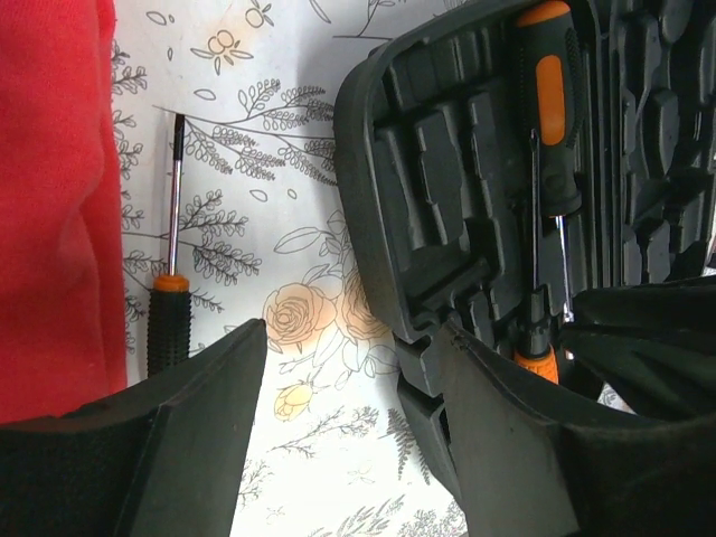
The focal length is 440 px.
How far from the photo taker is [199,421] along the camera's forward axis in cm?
8.8

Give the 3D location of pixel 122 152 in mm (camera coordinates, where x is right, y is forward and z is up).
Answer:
(-71, 128, 36)

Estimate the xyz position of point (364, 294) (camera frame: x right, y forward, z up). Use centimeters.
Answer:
(0.1, 19.4, -0.9)

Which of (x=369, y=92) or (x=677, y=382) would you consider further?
(x=677, y=382)

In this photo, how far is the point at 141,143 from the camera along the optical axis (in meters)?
0.131

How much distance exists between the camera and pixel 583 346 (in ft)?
0.651

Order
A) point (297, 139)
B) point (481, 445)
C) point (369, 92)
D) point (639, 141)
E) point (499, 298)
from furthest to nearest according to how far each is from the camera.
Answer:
point (639, 141) → point (499, 298) → point (297, 139) → point (369, 92) → point (481, 445)

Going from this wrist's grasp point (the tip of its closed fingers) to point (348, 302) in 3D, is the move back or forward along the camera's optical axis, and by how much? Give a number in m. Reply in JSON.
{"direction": "forward", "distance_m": 0.041}

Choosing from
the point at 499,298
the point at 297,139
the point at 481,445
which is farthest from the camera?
the point at 499,298

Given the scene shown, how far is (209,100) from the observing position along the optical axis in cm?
13.9

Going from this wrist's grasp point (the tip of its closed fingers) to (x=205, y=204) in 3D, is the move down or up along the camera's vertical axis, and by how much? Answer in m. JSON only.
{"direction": "up", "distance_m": 0.042}

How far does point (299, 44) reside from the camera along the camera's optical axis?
15.1 centimetres

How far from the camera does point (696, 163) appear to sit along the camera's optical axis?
0.276 metres

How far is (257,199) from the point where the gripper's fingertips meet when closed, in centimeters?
5.7

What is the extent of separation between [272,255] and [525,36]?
0.461ft

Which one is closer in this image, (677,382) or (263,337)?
(263,337)

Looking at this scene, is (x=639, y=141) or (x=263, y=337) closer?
(x=263, y=337)

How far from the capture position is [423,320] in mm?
176

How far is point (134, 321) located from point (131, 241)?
0.027m

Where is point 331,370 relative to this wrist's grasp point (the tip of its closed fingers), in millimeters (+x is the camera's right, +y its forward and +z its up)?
(-9, 44, -24)

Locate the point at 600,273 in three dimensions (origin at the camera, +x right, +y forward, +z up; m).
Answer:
(0.140, 0.252, 0.001)

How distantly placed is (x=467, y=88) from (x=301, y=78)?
0.067 meters

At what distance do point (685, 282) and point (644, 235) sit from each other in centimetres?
10.6

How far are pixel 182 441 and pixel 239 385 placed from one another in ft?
0.123

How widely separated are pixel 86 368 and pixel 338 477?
0.142 m

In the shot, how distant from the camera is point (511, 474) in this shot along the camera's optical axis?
7.9 centimetres

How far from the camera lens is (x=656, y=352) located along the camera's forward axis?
0.571 ft
